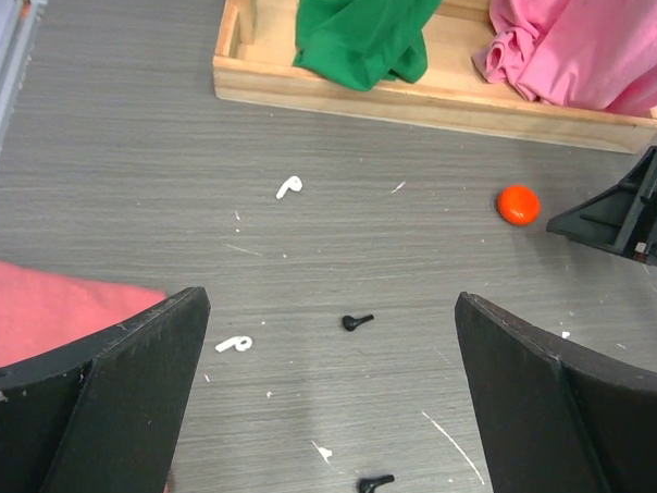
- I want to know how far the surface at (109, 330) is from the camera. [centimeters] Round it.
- 10 cm.
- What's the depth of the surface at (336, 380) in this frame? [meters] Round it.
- 0.39 m.
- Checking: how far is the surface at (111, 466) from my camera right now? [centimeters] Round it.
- 9 cm.
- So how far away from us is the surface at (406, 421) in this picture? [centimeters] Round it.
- 38 cm.
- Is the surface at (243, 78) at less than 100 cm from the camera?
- Yes.
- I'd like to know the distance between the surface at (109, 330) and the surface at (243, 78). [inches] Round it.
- 17 in.
